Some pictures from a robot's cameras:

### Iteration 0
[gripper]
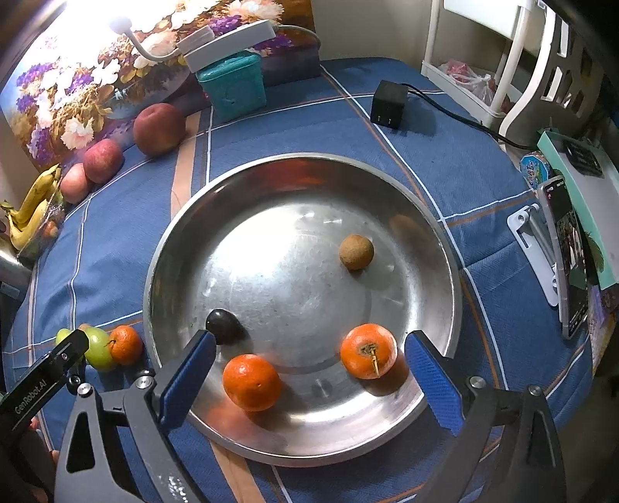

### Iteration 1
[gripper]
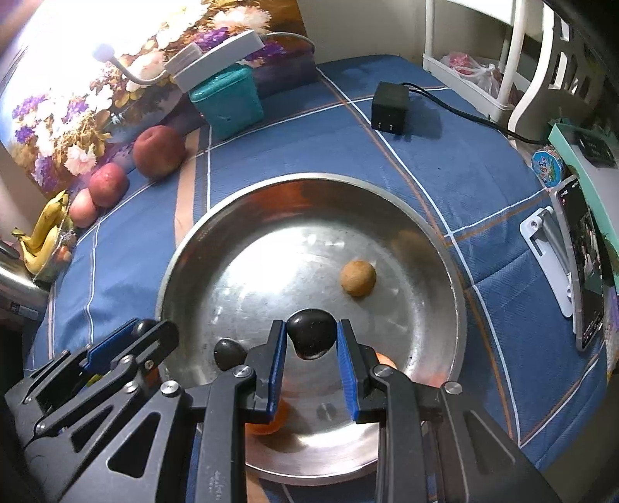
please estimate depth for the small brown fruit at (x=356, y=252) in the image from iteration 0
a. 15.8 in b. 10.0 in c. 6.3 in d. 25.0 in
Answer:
c
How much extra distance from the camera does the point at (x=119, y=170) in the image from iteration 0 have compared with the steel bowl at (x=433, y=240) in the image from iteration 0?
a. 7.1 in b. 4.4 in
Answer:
b
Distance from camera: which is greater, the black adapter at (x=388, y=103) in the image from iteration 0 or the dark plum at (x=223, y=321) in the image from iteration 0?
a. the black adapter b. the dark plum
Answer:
a
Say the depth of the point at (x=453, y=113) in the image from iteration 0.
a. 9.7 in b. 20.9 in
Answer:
a
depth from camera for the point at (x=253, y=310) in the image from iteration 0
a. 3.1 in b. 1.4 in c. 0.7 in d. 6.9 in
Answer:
d
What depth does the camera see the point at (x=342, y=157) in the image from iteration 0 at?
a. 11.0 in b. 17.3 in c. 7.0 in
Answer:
c
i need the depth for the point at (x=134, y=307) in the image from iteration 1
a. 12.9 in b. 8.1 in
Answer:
b
